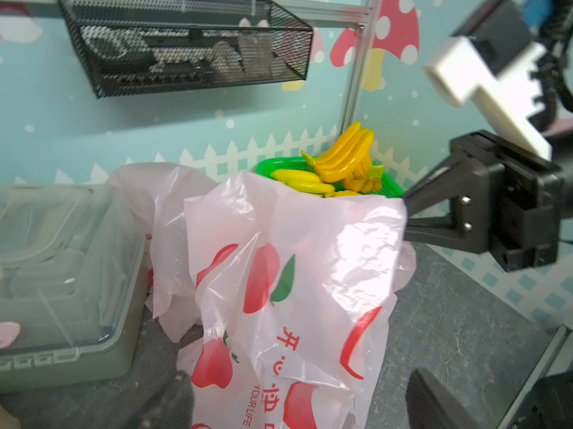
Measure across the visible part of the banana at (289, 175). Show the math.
True size ≈ 13.6 cm
Opposite edges: (270, 174), (318, 177)
Size in the image = sqrt((318 - 270)^2 + (177 - 174)^2) = 48 px
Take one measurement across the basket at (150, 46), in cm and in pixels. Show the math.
True size ≈ 37.2 cm
Opposite edges: (74, 48), (310, 48)
Size in the image = 310 - 74 = 236 px
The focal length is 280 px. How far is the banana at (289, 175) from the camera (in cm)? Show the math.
Depth = focal length * true size / size in the image = 280 * 13.6 / 48 = 79.3 cm
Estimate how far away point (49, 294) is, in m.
0.299
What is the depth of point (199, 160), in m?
0.706
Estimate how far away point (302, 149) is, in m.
0.904
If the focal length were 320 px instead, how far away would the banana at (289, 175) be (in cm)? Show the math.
Depth = focal length * true size / size in the image = 320 * 13.6 / 48 = 90.7 cm
